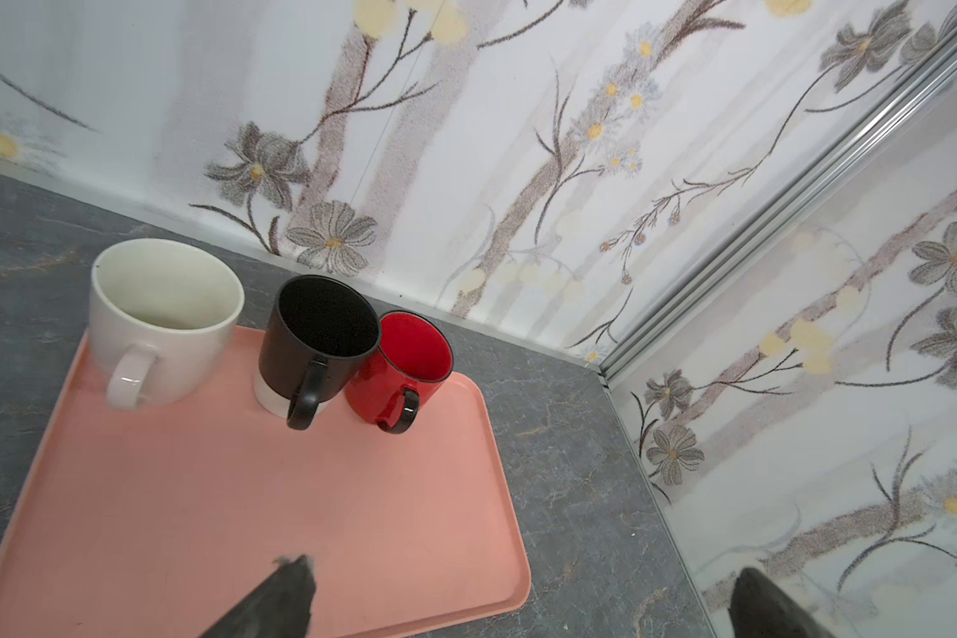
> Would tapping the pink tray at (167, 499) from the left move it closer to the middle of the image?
yes
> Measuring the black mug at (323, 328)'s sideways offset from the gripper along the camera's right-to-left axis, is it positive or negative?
positive
